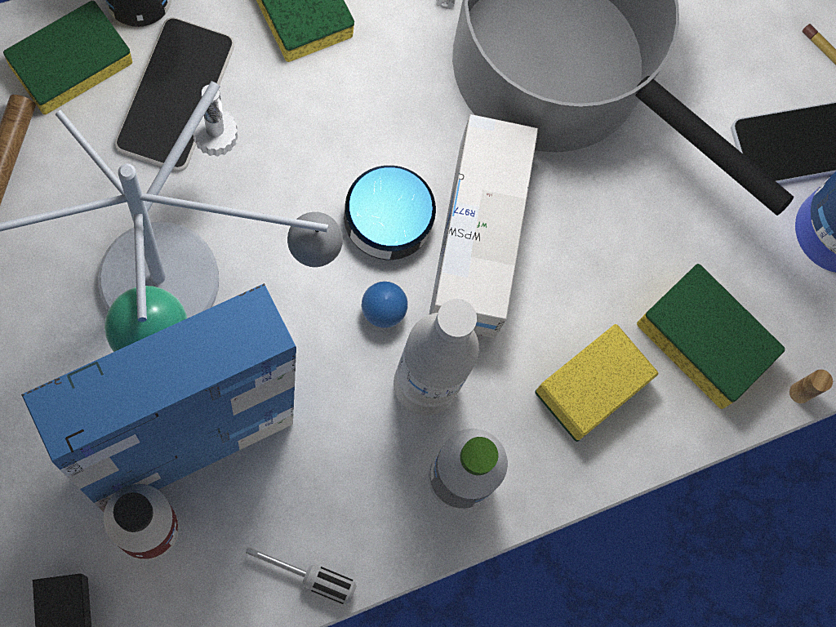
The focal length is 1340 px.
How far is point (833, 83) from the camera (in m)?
1.363
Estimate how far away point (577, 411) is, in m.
1.209
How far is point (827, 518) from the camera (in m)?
2.058
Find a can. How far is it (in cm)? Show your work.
Pixel: (389, 212)
Opposite edges: (389, 165), (389, 259)
Apparent size = 259 - 165 = 94 px
Actual size ≈ 8.8 cm
Distance from the camera = focal length * actual size / apparent size = 1340 * 8.8 / 94 = 125.4 cm
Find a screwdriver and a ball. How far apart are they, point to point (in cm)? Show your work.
Screwdriver: pixel (316, 579), depth ≈ 115.9 cm
Ball: pixel (314, 242), depth ≈ 101.4 cm
Gap across the image ≈ 28.4 cm
Depth gap = 115.9 - 101.4 = 14.5 cm
Straight-line distance = sqrt(gap across the image^2 + depth gap^2) = sqrt(28.4^2 + 14.5^2) = 31.9 cm
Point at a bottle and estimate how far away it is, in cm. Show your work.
Pixel: (468, 469)
Opposite edges: (443, 446), (490, 493)
Apparent size = sqrt((490 - 443)^2 + (493 - 446)^2) = 66 px
Actual size ≈ 5.6 cm
Distance from the camera = focal length * actual size / apparent size = 1340 * 5.6 / 66 = 113.7 cm
